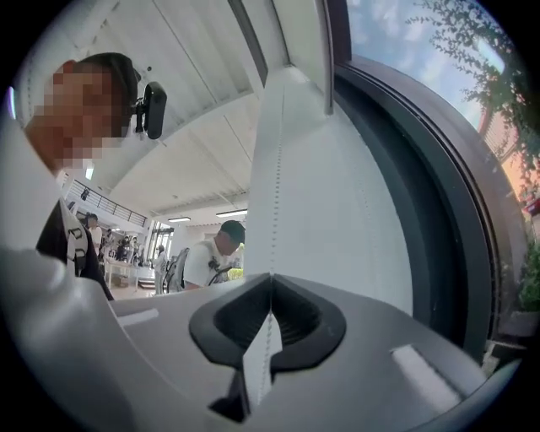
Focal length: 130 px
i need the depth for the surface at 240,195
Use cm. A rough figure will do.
337 centimeters.
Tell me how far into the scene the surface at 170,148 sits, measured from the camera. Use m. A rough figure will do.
1.91 meters.
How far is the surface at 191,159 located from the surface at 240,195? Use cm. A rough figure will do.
153 centimeters.
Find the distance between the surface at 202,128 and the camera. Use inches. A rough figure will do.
66 inches.
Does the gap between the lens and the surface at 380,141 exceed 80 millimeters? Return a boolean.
True
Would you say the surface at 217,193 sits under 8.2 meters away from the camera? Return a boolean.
True
